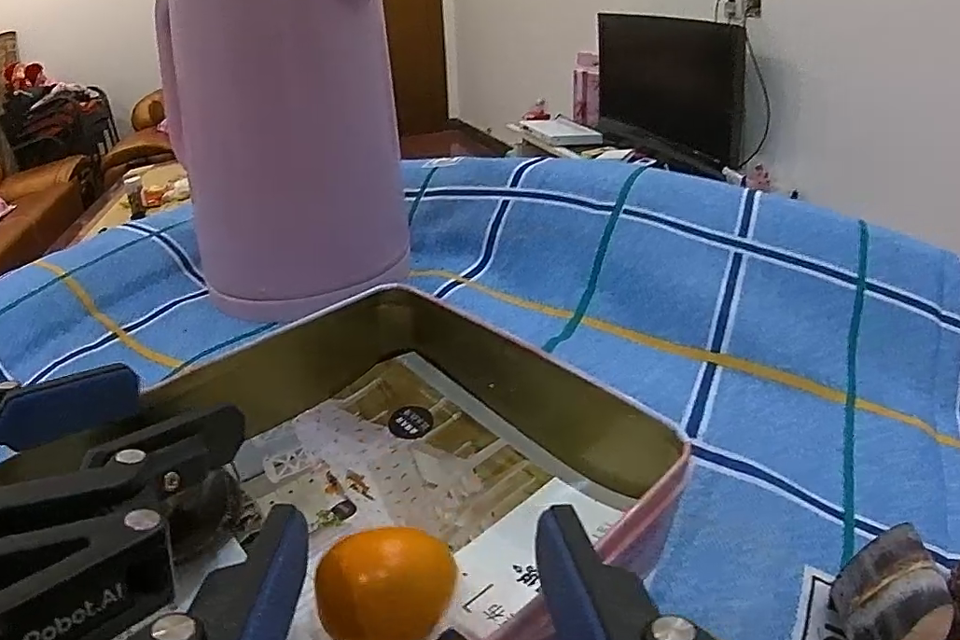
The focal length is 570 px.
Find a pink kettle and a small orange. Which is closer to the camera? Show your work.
Pink kettle: pixel (273, 59), depth ≈ 25.1 cm
Small orange: pixel (382, 585), depth ≈ 13.8 cm
Comparison: 13.8 < 25.1
Closer: small orange
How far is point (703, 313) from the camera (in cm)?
27.3
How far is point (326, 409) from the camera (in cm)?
24.9
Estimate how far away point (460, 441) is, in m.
0.226
